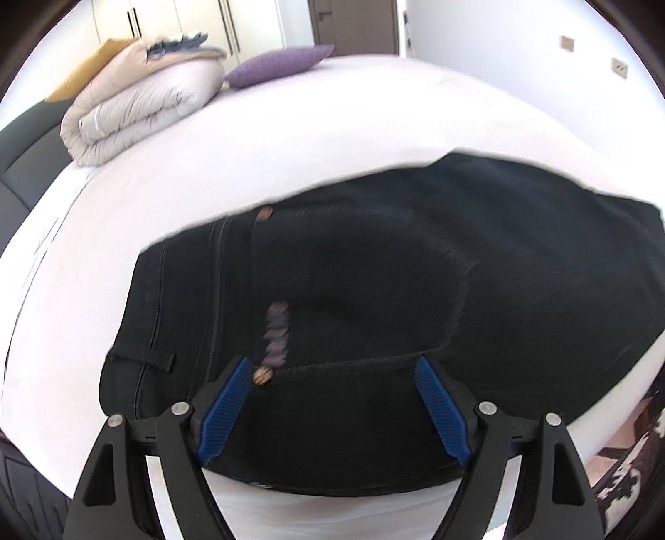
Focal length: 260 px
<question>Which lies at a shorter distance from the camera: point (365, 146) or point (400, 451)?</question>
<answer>Point (400, 451)</answer>
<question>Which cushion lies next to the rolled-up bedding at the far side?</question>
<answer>The purple one</answer>
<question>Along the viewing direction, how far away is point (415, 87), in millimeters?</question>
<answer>479 millimeters</answer>
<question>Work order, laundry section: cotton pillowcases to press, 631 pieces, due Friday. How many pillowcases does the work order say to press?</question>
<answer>The work order says to press 631 pieces.</answer>
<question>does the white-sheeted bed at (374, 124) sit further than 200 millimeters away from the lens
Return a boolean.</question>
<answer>True</answer>
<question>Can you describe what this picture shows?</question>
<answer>A gripper with two blue-padded fingers is over a dark folded garment on a white-sheeted bed, with rolled bedding and cushions farther back.</answer>
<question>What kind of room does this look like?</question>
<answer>A bedroom</answer>
